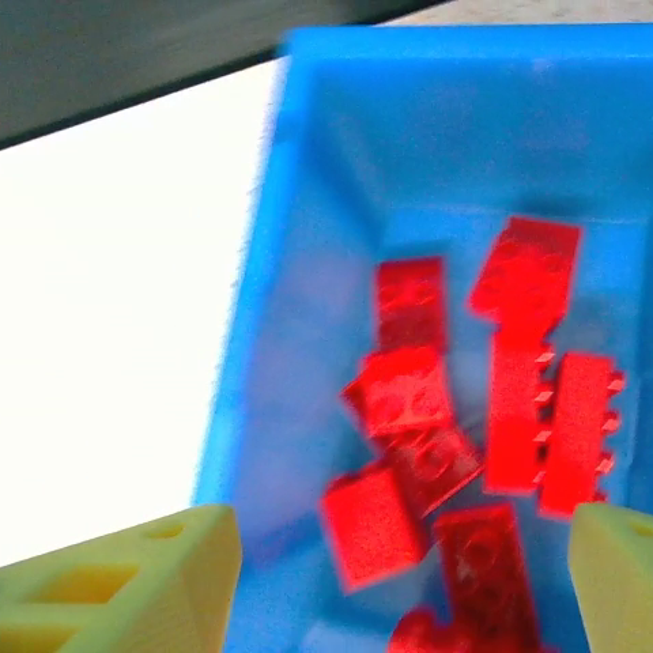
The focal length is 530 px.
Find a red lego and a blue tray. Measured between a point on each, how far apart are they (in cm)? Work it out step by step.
Red lego: pixel (380, 540), depth ≈ 21.2 cm
Blue tray: pixel (652, 136), depth ≈ 17.5 cm
Offset in the image plane ≈ 17.4 cm
Depth offset = 21.2 - 17.5 = 3.7 cm
Straight-line distance = √(offset in the image plane² + depth offset²) = √(17.4² + 3.7²) = 17.8 cm
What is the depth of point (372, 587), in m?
0.237
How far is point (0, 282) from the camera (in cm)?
32.0
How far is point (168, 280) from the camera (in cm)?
29.6
